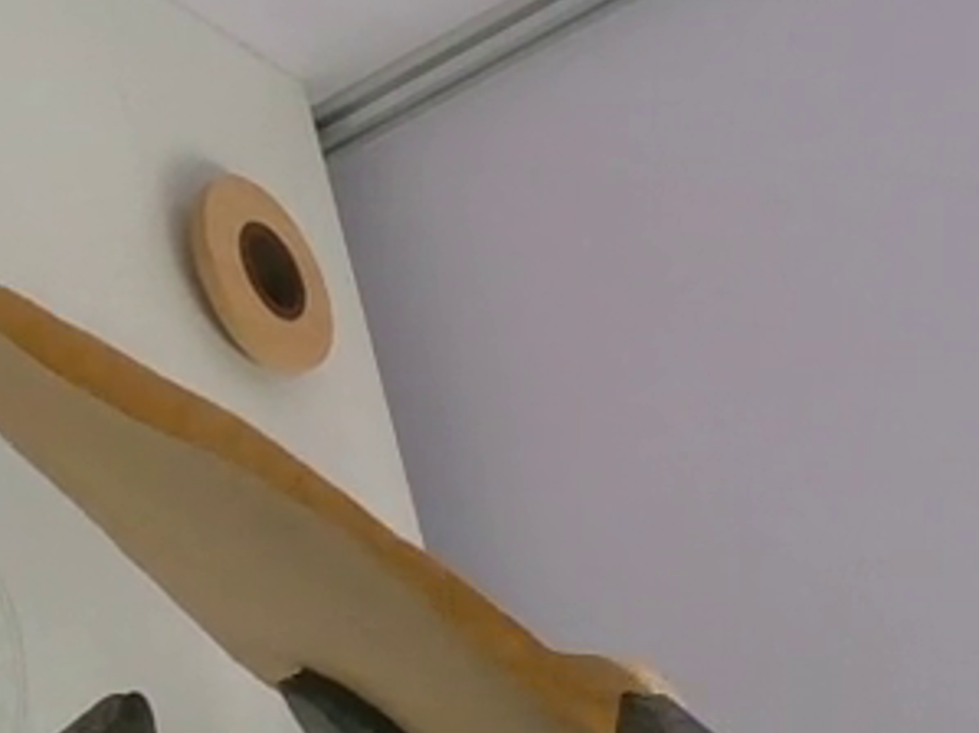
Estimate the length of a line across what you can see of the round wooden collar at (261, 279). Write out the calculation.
Actual span: about 12.2 cm
Edges: (220, 175), (299, 372)
Span in the image = sqrt((299 - 220)^2 + (372 - 175)^2) = 212 px
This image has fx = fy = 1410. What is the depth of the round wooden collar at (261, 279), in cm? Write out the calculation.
Depth = focal length * actual span / span in the image = 1410 * 12.2 / 212 = 81.1 cm
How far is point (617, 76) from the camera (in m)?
0.95
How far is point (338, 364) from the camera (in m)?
0.91
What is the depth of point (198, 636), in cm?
69.0
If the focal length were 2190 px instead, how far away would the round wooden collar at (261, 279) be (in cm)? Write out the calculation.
Depth = focal length * actual span / span in the image = 2190 * 12.2 / 212 = 126.0 cm
